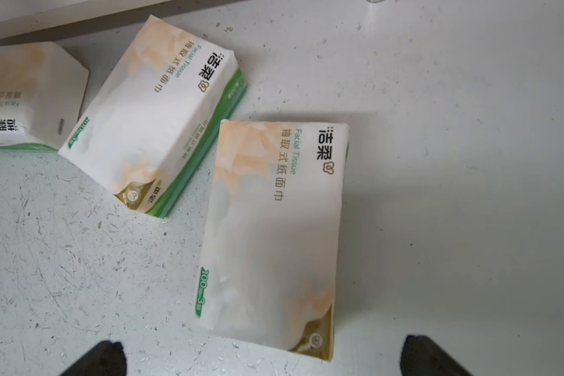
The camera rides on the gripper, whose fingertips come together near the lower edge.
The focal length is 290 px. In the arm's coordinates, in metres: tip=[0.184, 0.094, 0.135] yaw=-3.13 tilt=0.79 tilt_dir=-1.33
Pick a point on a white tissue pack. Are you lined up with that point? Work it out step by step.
White tissue pack: pixel (266, 283)
Going straight down, the gripper lands at: (287, 328)
Offset right in the picture: about -0.012 m
Offset up in the picture: about 0.023 m
Picture right, in the arm's axes = (cos(yaw), sin(yaw)) = (cos(-3.13), sin(-3.13)) = (-1.000, -0.012)
Picture up, in the arm's axes = (-sin(yaw), cos(yaw)) = (0.012, -1.000)
Move = offset right * picture right + offset up * picture up = -0.012 * (-1.000, -0.012) + 0.023 * (0.012, -1.000) = (0.012, -0.023) m
New position = tip + move = (0.184, 0.094) + (0.012, -0.023) = (0.196, 0.071) m
Length of the move = sqrt(0.012^2 + (-0.023)^2) = 0.026 m
Lined up (within 0.02 m)? 0.026 >= 0.02, so no
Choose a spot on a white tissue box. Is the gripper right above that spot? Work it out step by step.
White tissue box: pixel (4, 100)
Going straight down, the gripper lands at: (287, 328)
Offset right in the picture: about -0.253 m
Offset up in the picture: about 0.171 m
Picture right, in the arm's axes = (cos(yaw), sin(yaw)) = (cos(-3.13), sin(-3.13)) = (-1.000, -0.012)
Picture up, in the arm's axes = (-sin(yaw), cos(yaw)) = (0.012, -1.000)
Move = offset right * picture right + offset up * picture up = -0.253 * (-1.000, -0.012) + 0.171 * (0.012, -1.000) = (0.255, -0.168) m
New position = tip + move = (0.184, 0.094) + (0.255, -0.168) = (0.439, -0.074) m
Length of the move = sqrt(0.255^2 + (-0.168)^2) = 0.305 m
Lined up (within 0.02 m)? 0.305 >= 0.02, so no
